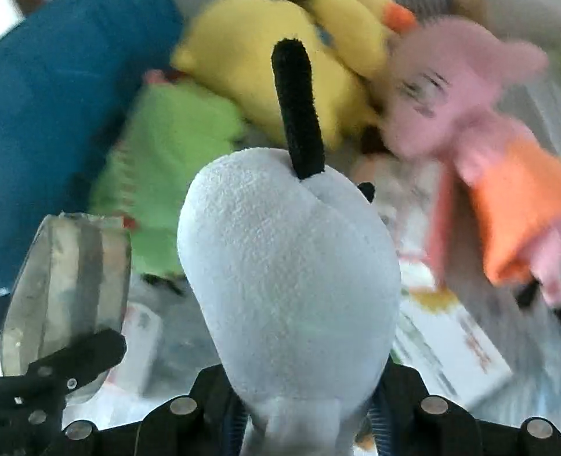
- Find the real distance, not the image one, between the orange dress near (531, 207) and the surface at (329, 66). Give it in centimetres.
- 24 centimetres
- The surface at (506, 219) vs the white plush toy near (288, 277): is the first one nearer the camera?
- no
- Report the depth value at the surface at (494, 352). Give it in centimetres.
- 22 centimetres
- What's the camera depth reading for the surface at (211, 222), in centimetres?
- 8 centimetres
